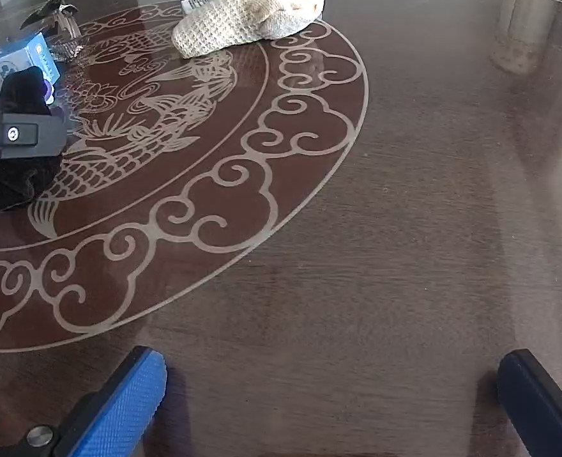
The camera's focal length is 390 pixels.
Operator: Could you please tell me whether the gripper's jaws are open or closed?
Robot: Wide open
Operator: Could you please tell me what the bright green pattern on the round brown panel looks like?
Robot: The pattern is actually pale grey rather than bright green, and it has swirling, cloud-like curls around the edge.
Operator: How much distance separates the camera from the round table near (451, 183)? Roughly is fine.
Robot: The camera sees the round table near (451, 183) at a depth of 155 millimetres.
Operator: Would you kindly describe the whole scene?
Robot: A dark brown tabletop fills most of the view, with a round decorated panel at the upper left. A textured beige item lies near the top, and a small blue box and a black object are at the left. Two gripper fingers, one with a blue inner surface, reach in from the lower corners.
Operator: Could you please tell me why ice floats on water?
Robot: Ice floats because water expands as it freezes, making ice less dense than liquid water.
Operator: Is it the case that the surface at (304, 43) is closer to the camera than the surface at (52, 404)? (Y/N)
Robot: N
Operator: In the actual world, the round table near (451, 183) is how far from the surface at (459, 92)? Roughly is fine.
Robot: The distance separating the round table near (451, 183) and the surface at (459, 92) is roughly 76 millimetres.
